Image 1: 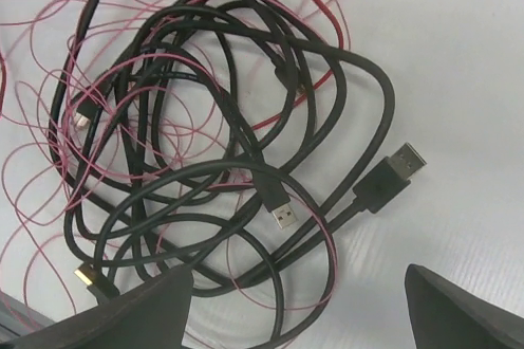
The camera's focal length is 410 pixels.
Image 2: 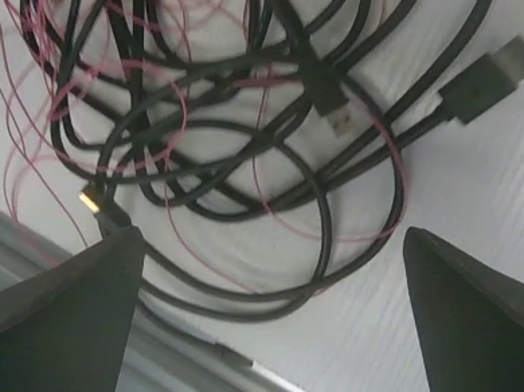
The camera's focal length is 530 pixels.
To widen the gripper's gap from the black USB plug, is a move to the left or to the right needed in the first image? Left
